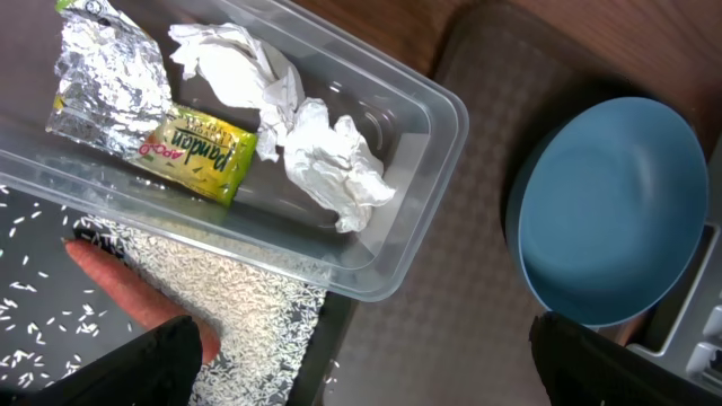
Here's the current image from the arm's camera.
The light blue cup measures 18.8 cm across.
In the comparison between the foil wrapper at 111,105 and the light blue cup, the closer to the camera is the foil wrapper.
